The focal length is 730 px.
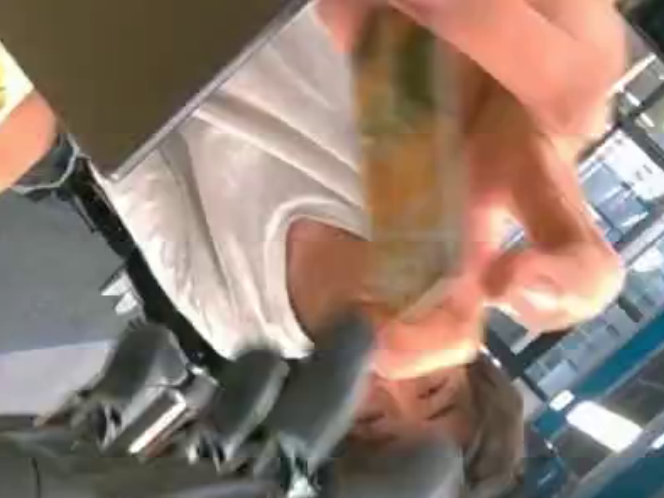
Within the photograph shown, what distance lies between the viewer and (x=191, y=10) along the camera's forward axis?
26.3 centimetres

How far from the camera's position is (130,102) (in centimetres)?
25.9

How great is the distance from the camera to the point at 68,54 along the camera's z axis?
27.1 centimetres

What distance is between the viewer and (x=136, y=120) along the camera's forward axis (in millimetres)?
257

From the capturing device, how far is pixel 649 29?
3.06 m
